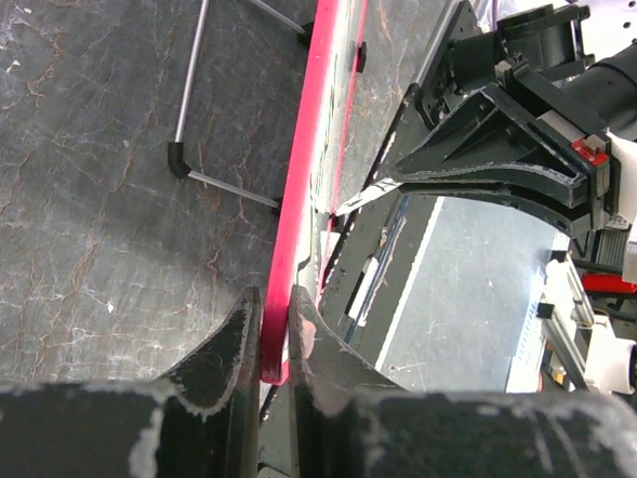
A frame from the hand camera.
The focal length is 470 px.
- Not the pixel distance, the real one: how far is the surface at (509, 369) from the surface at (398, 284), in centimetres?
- approximately 36cm
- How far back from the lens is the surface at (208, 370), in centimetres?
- approximately 8cm
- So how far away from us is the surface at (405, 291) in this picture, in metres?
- approximately 0.54m
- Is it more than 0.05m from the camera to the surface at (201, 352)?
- yes
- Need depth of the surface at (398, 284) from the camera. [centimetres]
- approximately 53cm
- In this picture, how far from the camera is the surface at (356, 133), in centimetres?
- approximately 47cm
